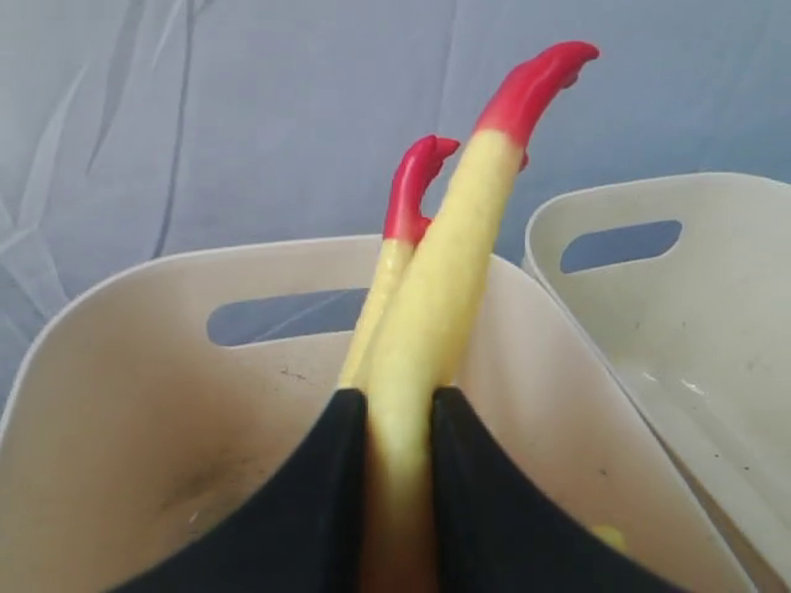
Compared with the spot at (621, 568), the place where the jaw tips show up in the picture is higher.
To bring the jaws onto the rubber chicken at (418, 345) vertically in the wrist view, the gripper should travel 0.8 inches up.
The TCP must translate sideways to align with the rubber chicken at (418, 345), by 0.1 inches to the right.
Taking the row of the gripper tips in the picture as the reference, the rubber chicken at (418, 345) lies above it.
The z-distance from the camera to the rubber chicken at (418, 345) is 4.4 inches.
